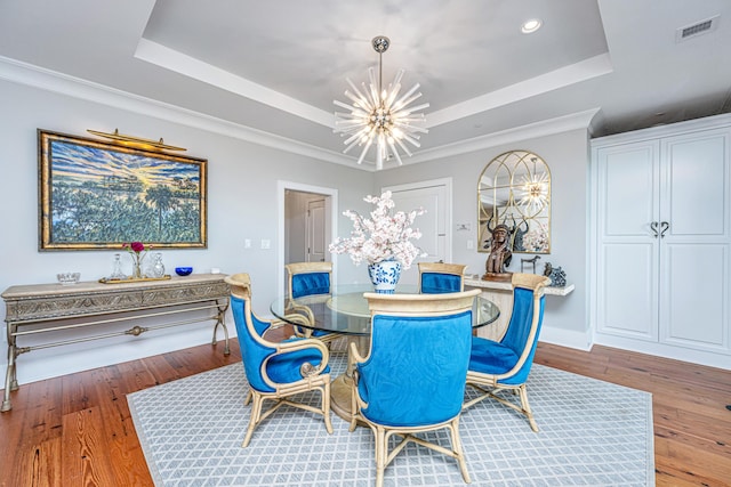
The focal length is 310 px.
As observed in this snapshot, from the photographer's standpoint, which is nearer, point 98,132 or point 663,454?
point 663,454

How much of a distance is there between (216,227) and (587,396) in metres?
3.98

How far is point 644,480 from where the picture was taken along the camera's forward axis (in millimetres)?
1569

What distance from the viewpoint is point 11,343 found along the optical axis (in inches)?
90.9

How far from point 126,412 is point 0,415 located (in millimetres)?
834

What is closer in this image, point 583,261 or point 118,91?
point 118,91

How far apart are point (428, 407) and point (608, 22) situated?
2.60 meters

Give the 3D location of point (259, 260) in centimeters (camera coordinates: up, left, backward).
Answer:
(-23, 140, -413)

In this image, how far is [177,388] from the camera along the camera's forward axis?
252 centimetres

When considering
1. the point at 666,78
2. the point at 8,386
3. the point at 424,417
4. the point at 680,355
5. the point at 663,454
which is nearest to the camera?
the point at 424,417

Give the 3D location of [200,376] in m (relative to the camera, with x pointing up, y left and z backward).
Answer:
(-1.17, 1.45, -2.74)

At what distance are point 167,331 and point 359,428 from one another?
8.31 feet

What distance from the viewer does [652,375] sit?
9.26 ft

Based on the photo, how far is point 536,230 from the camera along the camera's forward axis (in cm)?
379

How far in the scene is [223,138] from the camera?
3758 millimetres

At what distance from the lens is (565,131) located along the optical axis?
3.57 m

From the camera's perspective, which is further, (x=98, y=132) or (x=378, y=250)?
(x=98, y=132)

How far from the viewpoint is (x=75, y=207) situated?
278 cm

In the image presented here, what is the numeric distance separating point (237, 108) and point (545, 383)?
3965 mm

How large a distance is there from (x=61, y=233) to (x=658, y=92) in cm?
562

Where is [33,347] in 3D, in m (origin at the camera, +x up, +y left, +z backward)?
(-0.81, 2.59, -2.43)

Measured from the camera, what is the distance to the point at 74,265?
2820 millimetres

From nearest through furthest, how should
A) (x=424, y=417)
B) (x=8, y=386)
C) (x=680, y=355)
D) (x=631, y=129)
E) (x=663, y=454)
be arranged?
(x=424, y=417), (x=663, y=454), (x=8, y=386), (x=680, y=355), (x=631, y=129)
